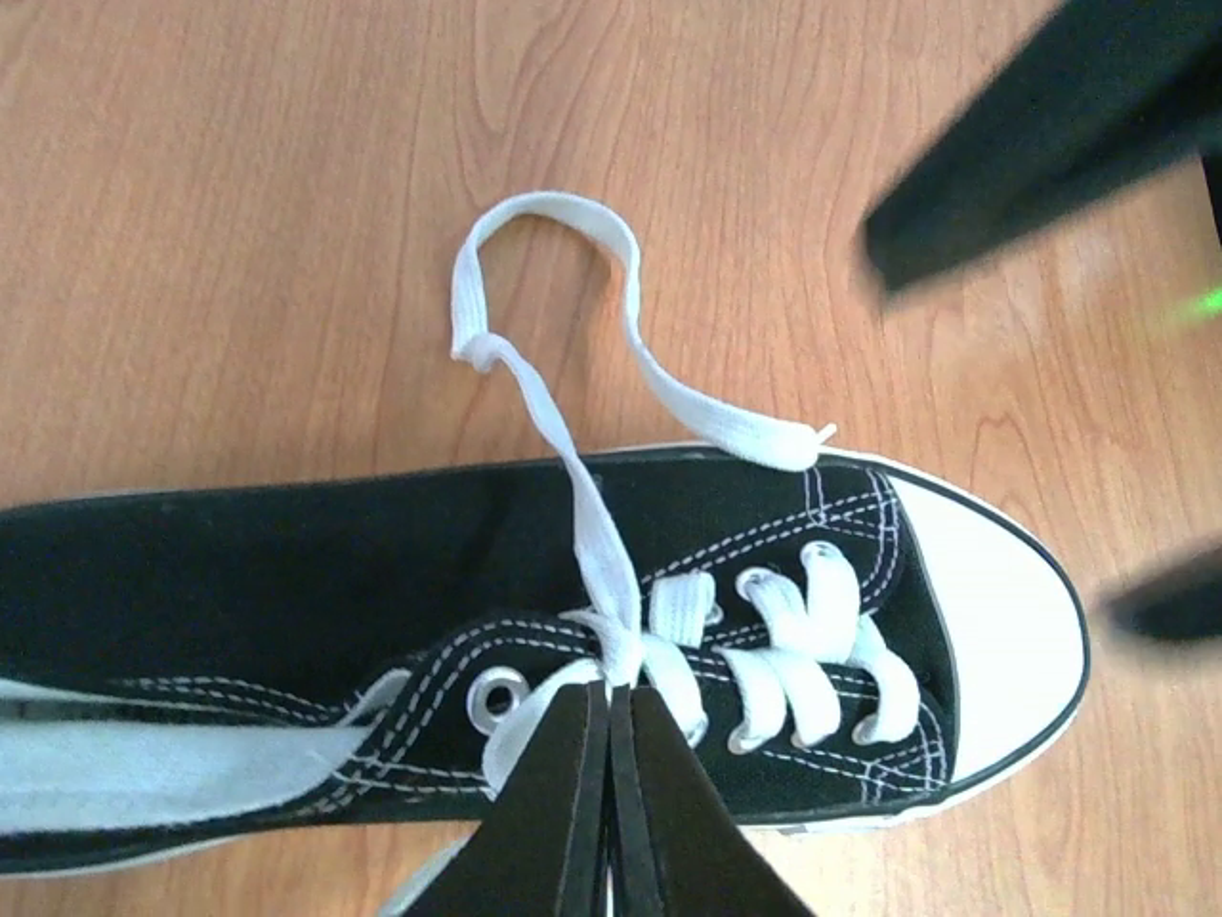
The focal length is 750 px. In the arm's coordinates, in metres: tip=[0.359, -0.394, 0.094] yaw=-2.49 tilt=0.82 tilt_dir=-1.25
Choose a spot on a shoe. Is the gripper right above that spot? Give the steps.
Shoe: pixel (243, 660)
Where the gripper would land: (609, 731)
Error right in the picture ≈ -0.049 m
Error up in the picture ≈ 0.011 m
Picture right, in the arm's axes = (cos(yaw), sin(yaw)) = (cos(-2.49), sin(-2.49)) = (-0.795, -0.606)
Picture up, in the arm's axes = (-sin(yaw), cos(yaw)) = (0.606, -0.795)
Move = error right × picture right + error up × picture up = -0.049 × (-0.795, -0.606) + 0.011 × (0.606, -0.795) = (0.046, 0.021) m
New position = tip + move = (0.359, -0.394) + (0.046, 0.021) = (0.405, -0.373) m
Length of the move = √(0.046² + 0.021²) = 0.051 m
Lined up (within 0.02 m)? 0.051 ≥ 0.02, so no
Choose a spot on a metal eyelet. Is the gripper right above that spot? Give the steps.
Metal eyelet: pixel (499, 679)
Where the gripper would land: (609, 731)
Error right in the picture ≈ -0.011 m
Error up in the picture ≈ 0.007 m
Picture right, in the arm's axes = (cos(yaw), sin(yaw)) = (cos(-2.49), sin(-2.49)) = (-0.795, -0.606)
Picture up, in the arm's axes = (-sin(yaw), cos(yaw)) = (0.606, -0.795)
Move = error right × picture right + error up × picture up = -0.011 × (-0.795, -0.606) + 0.007 × (0.606, -0.795) = (0.013, 0.001) m
New position = tip + move = (0.359, -0.394) + (0.013, 0.001) = (0.372, -0.393) m
Length of the move = √(0.013² + 0.001²) = 0.013 m
Lined up (within 0.02 m)? 0.013 < 0.02, so yes
